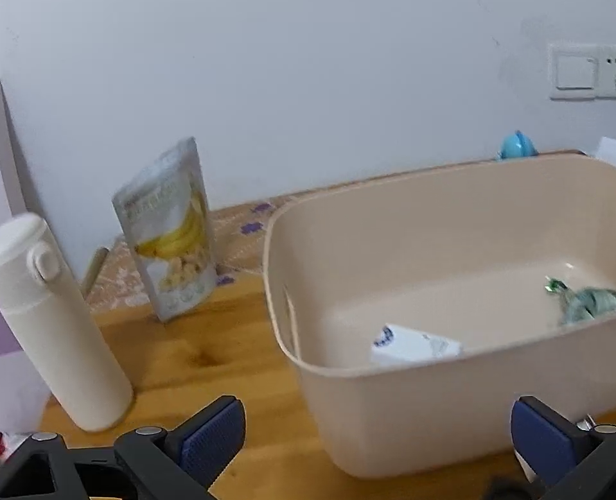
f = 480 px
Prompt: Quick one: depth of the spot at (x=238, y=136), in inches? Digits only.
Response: 25.2

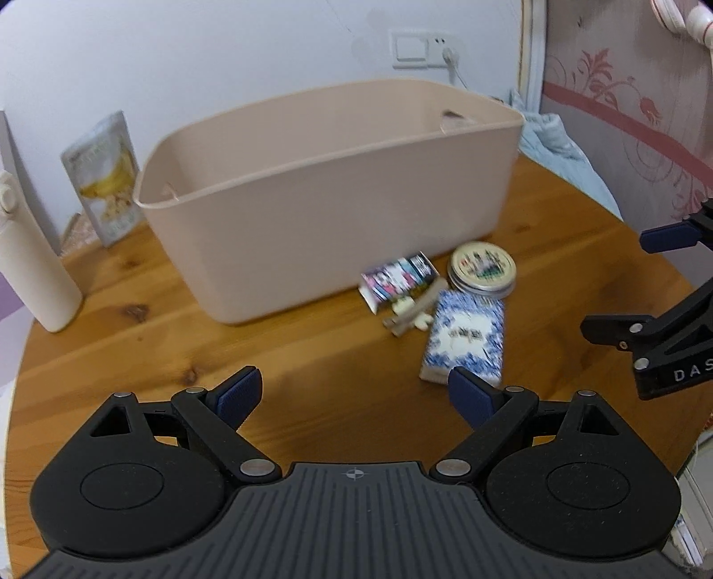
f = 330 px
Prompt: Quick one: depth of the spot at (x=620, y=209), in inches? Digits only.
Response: 23.4

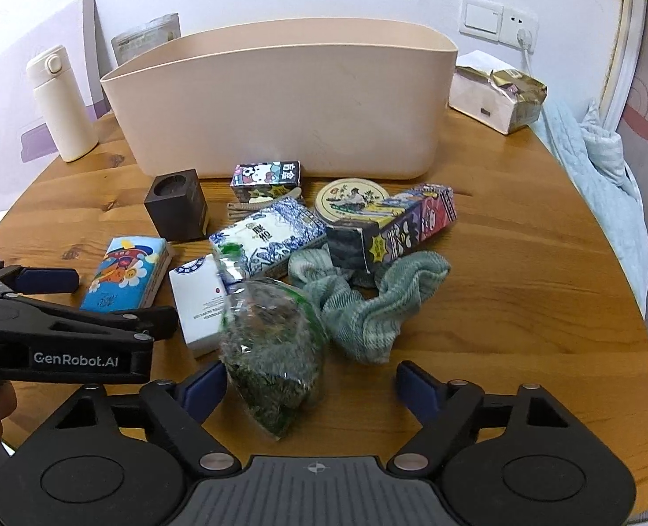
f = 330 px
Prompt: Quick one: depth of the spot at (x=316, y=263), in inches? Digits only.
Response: 7.1

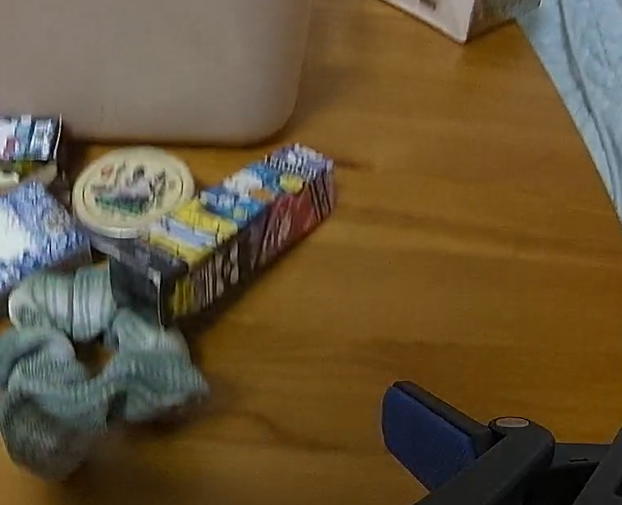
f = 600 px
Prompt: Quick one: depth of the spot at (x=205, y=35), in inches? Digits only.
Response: 9.2

